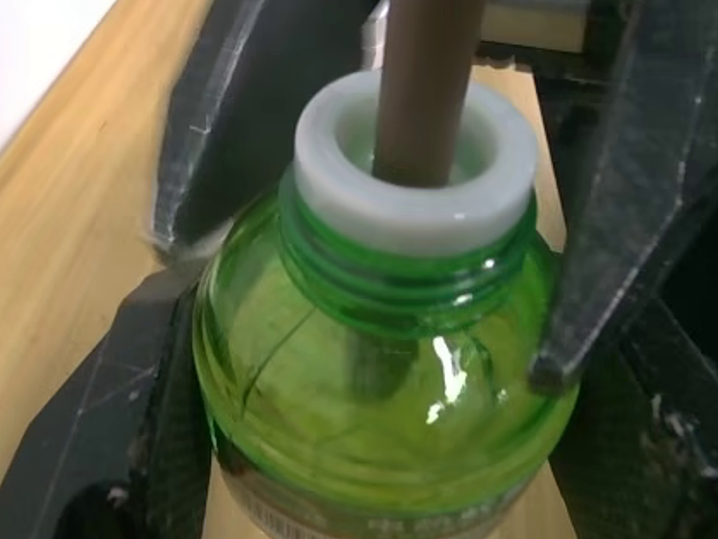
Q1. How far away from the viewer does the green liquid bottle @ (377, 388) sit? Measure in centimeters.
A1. Roughly 6.3 centimeters.

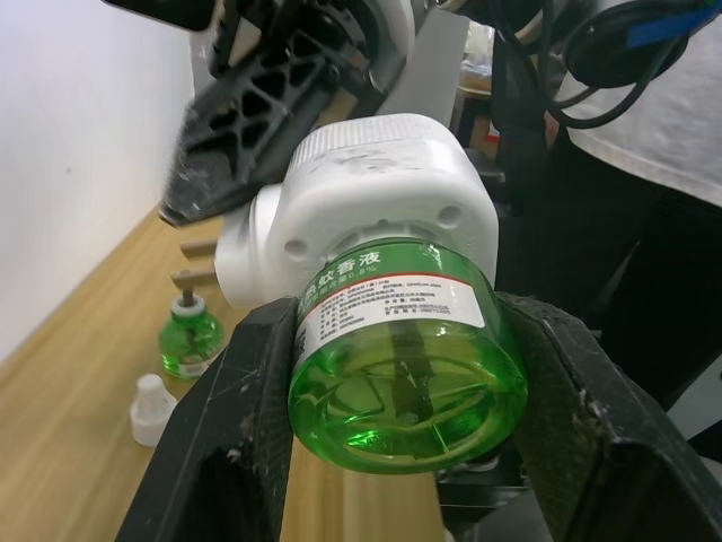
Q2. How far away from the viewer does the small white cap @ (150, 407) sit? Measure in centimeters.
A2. Roughly 25.8 centimeters.

